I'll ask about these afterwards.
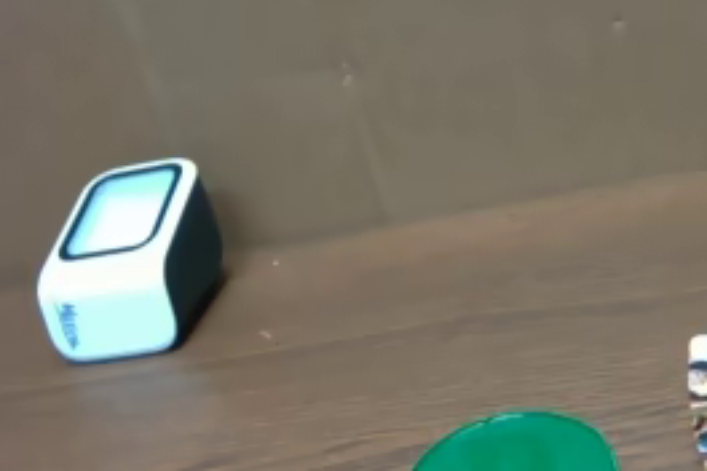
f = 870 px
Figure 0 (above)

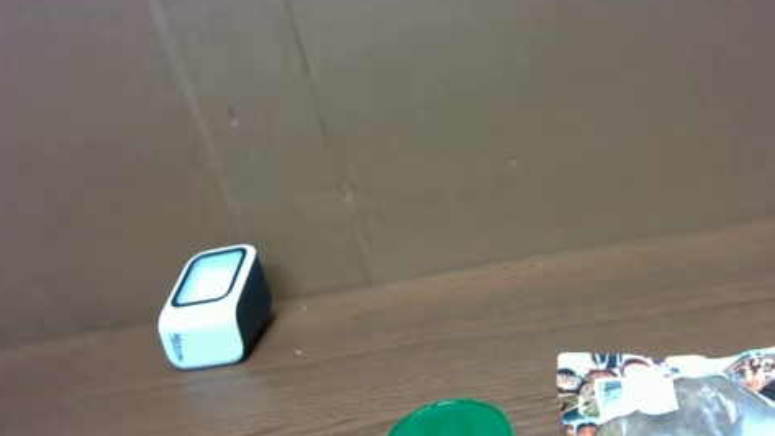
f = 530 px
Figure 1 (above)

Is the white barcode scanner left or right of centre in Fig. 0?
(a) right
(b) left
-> b
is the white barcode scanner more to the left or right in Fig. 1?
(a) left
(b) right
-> a
